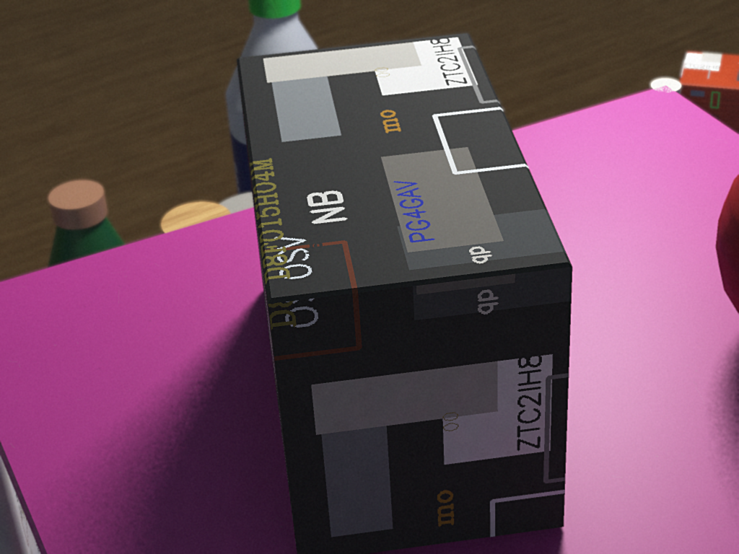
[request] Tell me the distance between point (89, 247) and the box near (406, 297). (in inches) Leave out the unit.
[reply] 20.2
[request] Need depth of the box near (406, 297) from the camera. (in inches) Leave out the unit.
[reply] 11.7
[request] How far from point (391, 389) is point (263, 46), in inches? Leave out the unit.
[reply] 21.8
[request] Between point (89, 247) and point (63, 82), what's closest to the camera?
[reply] point (89, 247)
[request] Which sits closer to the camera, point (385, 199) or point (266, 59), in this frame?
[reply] point (385, 199)
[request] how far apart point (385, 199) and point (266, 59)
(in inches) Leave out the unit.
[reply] 3.1
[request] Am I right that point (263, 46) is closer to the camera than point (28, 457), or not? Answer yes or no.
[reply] No
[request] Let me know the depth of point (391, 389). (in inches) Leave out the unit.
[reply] 12.2
